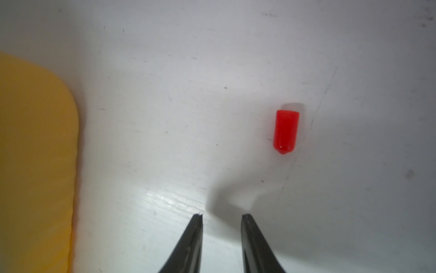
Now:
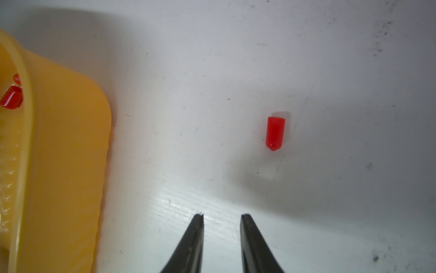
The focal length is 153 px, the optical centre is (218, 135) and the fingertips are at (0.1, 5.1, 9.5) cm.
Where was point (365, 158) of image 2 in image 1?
[403, 164]
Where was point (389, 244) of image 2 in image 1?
out of view
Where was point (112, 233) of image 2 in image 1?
[89, 250]
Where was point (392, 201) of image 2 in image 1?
out of view
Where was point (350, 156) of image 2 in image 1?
[383, 161]
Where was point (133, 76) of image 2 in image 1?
[106, 60]
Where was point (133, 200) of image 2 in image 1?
[111, 211]
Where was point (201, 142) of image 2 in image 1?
[191, 142]
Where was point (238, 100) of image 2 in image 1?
[238, 89]
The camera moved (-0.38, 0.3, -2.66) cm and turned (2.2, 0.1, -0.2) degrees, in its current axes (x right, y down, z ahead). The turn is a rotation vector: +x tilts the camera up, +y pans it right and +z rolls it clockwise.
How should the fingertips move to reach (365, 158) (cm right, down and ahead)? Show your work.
Match in image 1: (403, 164)
Lens distortion: small
Without the rotation = (403, 164) rotated by (-2.2, -0.1, 0.2) degrees = (404, 171)
Disparity in x = 404 - 365 = 39 px
Pixels from centre = 404 - 218 = 186 px
Depth = (focal length · move right - pixels from centre · move ahead) / disparity = (153 · (-0.38) - 186 · (-2.66)) / 39 = (-58.14 - (-494.76)) / 39 = 436.62 / 39 = 11.2 cm
Right of the camera = (x - centre x) · depth / focal length = (365 - 218) · 11.2 / 153 = 10.8 cm
Down from the camera = (y - centre y) · depth / focal length = (158 - 135) · 11.2 / 153 = 1.7 cm
Offset = (right, down, depth) - fingertips = (10.8, 1.7, 11.2) - (0.1, 5.1, 9.5) = (10.7, -3.4, 1.7) cm
If I closed now, would that point be between the fingertips? no
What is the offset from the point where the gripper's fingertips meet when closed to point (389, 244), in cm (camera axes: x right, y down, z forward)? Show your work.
Match in image 1: out of view, so can't triangulate
Depth by eye ≈ 11.0 cm
Right of the camera ≈ 12.3 cm
Down from the camera ≈ 7.3 cm
Offset = (right, down, depth) - fingertips = (12.3, 7.3, 11.0) - (0.1, 5.1, 9.5) = (12.2, 2.2, 1.5) cm
If I closed now, would that point be between the fingertips? no
